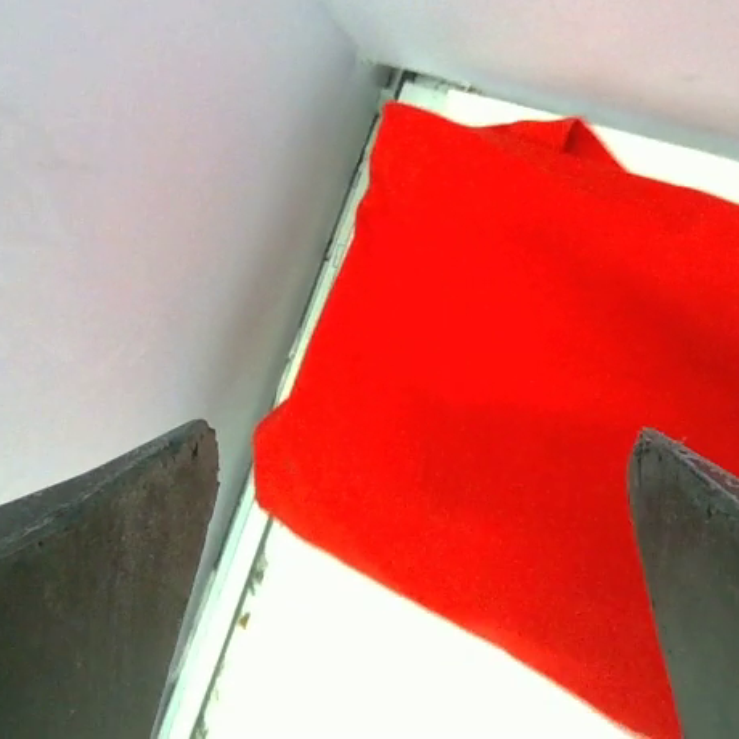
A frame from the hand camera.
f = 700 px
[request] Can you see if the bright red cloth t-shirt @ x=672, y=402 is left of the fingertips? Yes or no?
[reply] no
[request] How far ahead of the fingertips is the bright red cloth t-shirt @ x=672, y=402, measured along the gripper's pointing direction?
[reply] 8.3 cm
